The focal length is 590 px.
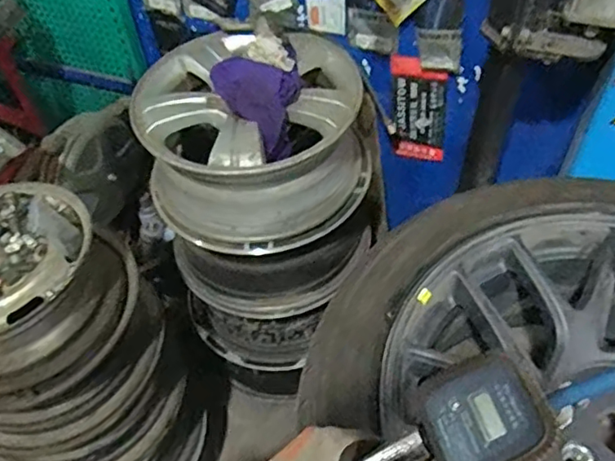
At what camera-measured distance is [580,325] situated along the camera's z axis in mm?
635

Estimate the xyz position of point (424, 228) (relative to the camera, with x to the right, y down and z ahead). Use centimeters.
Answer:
(13.9, -0.2, 70.1)

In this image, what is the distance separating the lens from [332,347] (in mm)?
613

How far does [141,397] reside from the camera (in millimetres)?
1100

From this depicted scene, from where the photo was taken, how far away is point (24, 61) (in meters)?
1.501

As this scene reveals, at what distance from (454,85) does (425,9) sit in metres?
0.174

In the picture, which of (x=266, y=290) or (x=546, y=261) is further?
(x=266, y=290)

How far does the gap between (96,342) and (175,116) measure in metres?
0.417

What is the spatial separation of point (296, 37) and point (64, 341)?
2.358 ft

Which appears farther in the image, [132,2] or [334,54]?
[132,2]

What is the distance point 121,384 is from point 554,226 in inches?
29.38

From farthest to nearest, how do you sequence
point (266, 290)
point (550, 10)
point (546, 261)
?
point (266, 290) → point (550, 10) → point (546, 261)

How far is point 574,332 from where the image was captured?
24.90 inches

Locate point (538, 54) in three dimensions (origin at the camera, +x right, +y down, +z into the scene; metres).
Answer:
(0.343, -0.261, 0.878)

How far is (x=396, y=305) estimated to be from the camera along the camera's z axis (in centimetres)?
62.9

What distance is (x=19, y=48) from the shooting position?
147.1 centimetres

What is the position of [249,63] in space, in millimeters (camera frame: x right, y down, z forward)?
(-110, -315, 1112)

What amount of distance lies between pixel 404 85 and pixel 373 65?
0.076 m

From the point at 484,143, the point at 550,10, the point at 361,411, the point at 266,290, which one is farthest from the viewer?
the point at 266,290

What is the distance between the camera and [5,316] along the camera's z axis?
85.4cm

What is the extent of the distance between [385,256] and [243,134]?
0.447 metres

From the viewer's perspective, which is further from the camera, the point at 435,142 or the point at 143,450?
the point at 435,142

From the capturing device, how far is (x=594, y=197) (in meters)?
0.704
